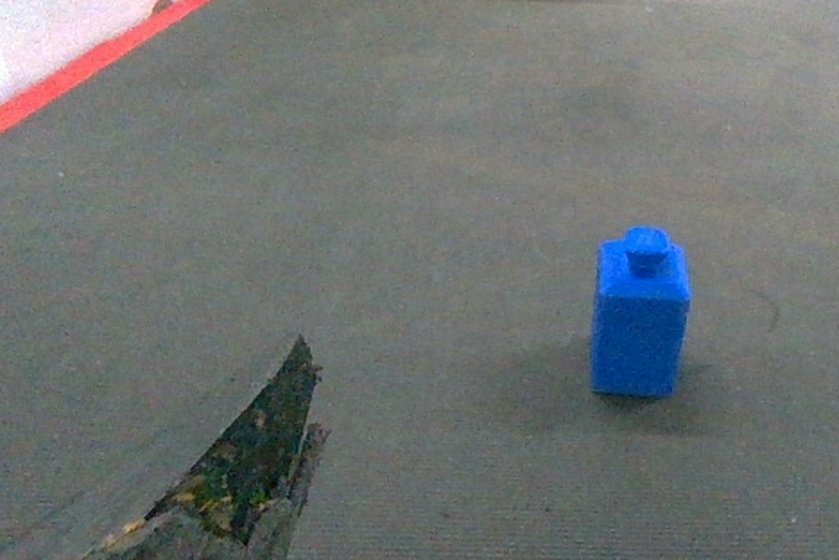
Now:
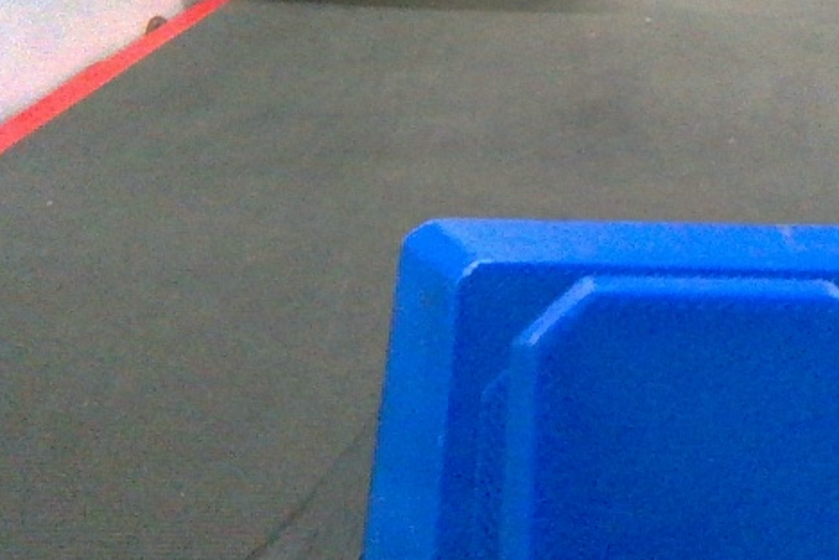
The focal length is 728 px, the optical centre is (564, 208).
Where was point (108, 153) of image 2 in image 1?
[116, 129]
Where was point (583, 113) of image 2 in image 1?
[584, 99]
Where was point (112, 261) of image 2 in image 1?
[121, 230]
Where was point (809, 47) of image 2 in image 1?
[807, 40]
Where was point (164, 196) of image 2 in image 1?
[171, 170]
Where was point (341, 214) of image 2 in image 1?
[346, 190]
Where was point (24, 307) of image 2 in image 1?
[37, 273]
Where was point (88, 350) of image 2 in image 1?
[100, 314]
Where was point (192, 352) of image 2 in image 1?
[201, 317]
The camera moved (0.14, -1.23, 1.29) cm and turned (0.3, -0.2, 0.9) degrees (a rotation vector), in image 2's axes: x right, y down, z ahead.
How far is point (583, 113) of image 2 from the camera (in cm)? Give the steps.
Same point in image 1: (584, 99)
Lens distortion: small
Without the rotation = (584, 99) rotated by (-0.3, 0.2, -0.9) degrees = (585, 103)
Disparity in y = 103 - 113 = -10 px
Pixels from centre = 103 - 208 = -105 px
Depth = (focal length * move down - pixels from centre * move ahead) / disparity = (728 * (-1.23) - (-105) * 1.29) / (-10) = (-895.44 - (-135.45)) / (-10) = -759.99 / (-10) = 76.0 cm
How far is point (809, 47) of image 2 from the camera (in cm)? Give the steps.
Same point in image 1: (807, 40)
Lens distortion: small
Without the rotation = (807, 40) rotated by (-0.3, 0.2, -0.9) degrees = (807, 40)
Disparity in y = 40 - 47 = -7 px, too small to triangulate
Estimated depth: about 97.2 cm
